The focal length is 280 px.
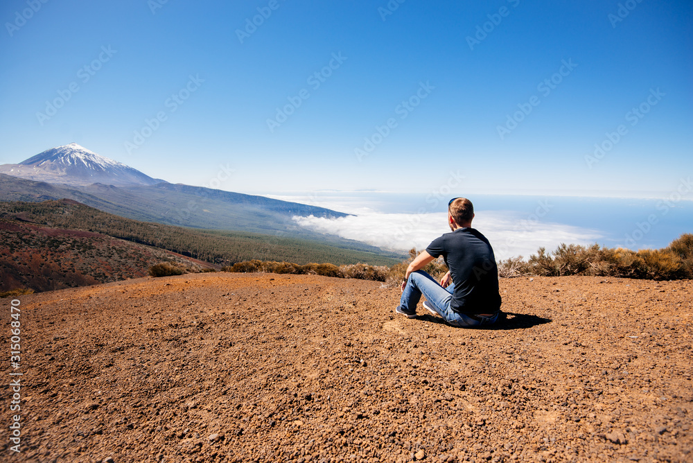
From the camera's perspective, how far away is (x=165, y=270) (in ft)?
42.0

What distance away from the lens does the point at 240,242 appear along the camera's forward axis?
78375mm

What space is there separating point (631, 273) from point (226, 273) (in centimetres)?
1302

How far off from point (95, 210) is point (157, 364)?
87672 millimetres

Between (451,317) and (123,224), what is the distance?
250 ft

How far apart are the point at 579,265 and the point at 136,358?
884cm

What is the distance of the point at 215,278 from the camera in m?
10.6

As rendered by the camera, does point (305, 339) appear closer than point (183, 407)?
No

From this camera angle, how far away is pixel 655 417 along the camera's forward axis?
1922 millimetres

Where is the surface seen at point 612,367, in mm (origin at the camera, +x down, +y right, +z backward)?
(1300, 2543, -2660)

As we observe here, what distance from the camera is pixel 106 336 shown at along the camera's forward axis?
13.6 feet

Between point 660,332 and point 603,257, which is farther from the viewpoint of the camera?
point 603,257

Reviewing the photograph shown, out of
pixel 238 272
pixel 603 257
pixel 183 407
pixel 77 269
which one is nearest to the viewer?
pixel 183 407

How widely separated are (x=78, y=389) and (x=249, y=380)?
1.69 metres

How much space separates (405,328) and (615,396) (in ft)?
7.36

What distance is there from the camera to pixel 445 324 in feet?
13.5

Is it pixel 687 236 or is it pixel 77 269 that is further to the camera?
pixel 77 269

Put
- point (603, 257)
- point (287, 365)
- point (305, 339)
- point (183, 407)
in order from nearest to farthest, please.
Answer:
point (183, 407) < point (287, 365) < point (305, 339) < point (603, 257)

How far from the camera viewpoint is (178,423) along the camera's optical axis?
2336mm

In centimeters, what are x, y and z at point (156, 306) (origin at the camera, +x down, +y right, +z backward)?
(165, -418, -613)

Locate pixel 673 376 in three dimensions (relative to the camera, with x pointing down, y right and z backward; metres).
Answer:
(1.27, 2.86, -2.43)

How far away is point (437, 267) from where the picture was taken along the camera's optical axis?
8406 mm

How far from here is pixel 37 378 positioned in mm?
2965
